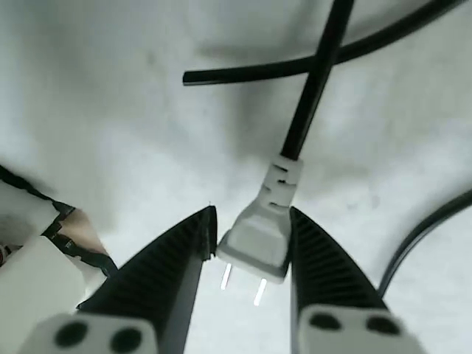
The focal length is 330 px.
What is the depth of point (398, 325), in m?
0.07
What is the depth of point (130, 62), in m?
0.12
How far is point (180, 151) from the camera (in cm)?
13.7
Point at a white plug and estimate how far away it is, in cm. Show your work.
Pixel: (254, 245)
Edges: (247, 270), (300, 160)
Span in pixels = sqrt((300 - 247)^2 + (270 - 160)^2) = 122 px
Real span: about 4.0 cm
Depth = focal length * real span / span in pixels = 330 * 4.0 / 122 = 10.8 cm
